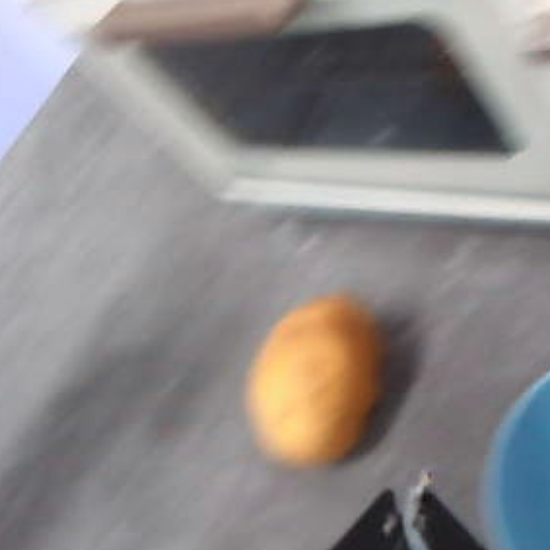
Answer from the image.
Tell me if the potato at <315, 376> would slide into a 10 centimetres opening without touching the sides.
yes

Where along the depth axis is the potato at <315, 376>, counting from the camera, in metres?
0.438 metres

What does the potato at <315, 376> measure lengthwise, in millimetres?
92 millimetres

